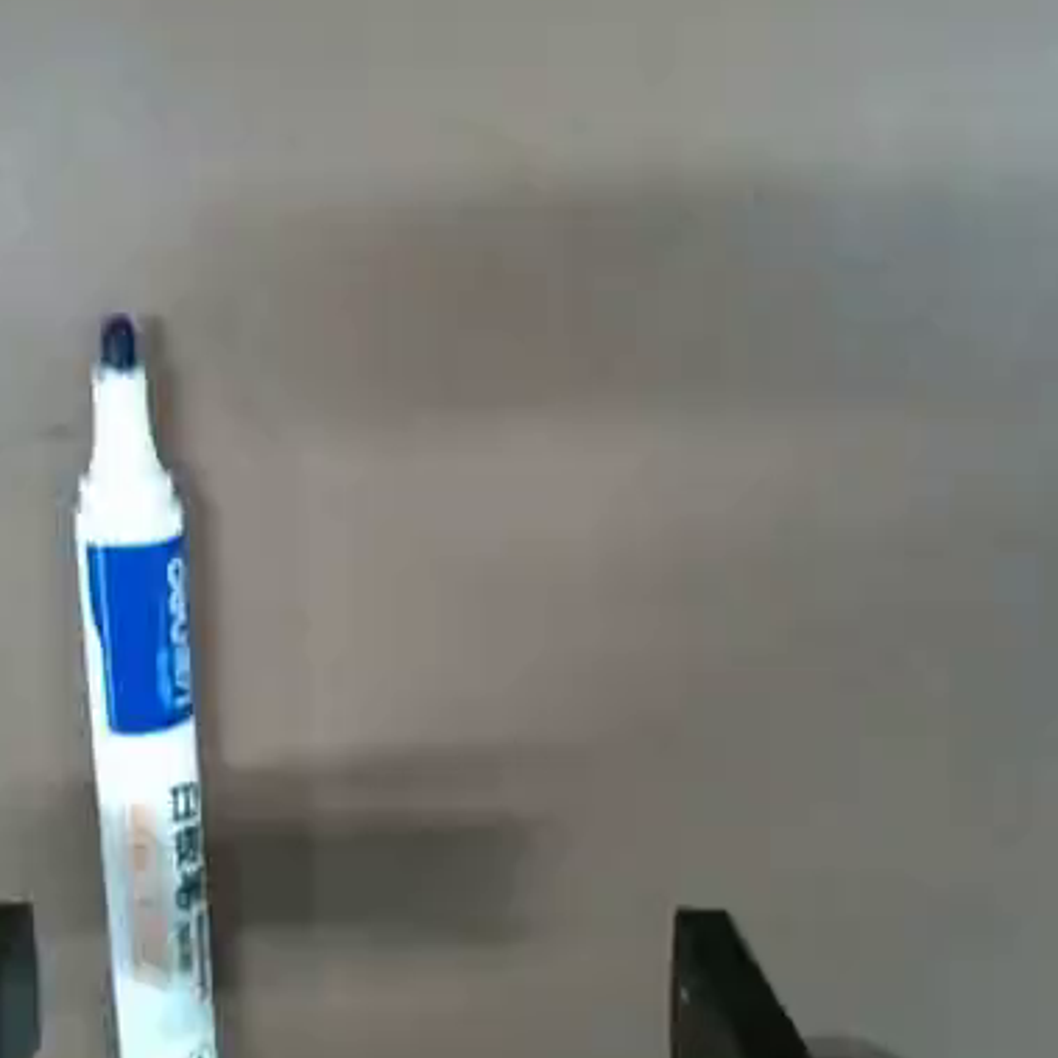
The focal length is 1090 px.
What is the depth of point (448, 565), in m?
0.164
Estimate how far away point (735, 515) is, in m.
0.164
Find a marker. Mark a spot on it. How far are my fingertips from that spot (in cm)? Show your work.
Where the fingertips would meet: at (360, 925), depth ~ 15.6 cm
Marker: at (129, 515), depth ~ 15.3 cm
Ahead = object depth - fingertip depth = 15.3 - 15.6 = -0.3 cm
Right of the fingertips ~ -3.2 cm
Down from the fingertips ~ -5.9 cm
Distance = sqrt(ahead**2 + right**2 + down**2) = sqrt((-0.3)**2 + (-3.2)**2 + (-5.9)**2) = 6.7 cm
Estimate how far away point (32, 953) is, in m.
0.141
